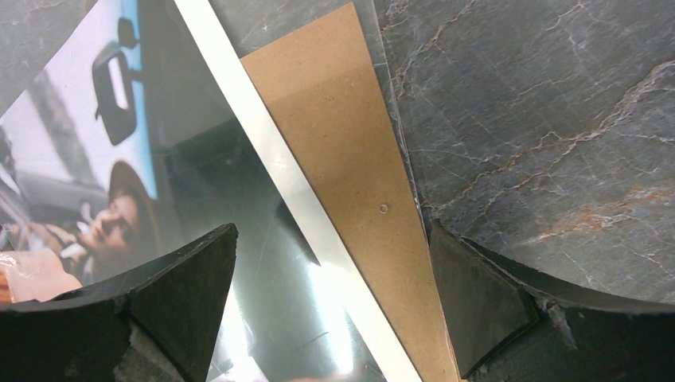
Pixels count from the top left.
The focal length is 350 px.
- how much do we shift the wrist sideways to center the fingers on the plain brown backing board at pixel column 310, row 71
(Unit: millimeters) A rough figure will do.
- Left 10 mm.
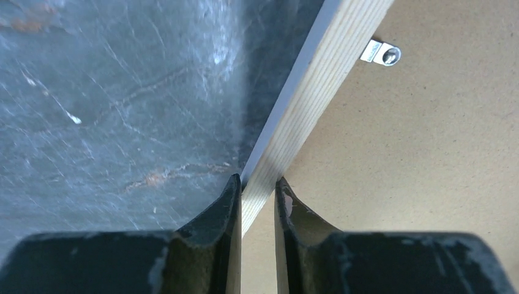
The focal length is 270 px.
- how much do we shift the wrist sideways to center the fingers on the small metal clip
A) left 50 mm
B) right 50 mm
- B) right 50 mm
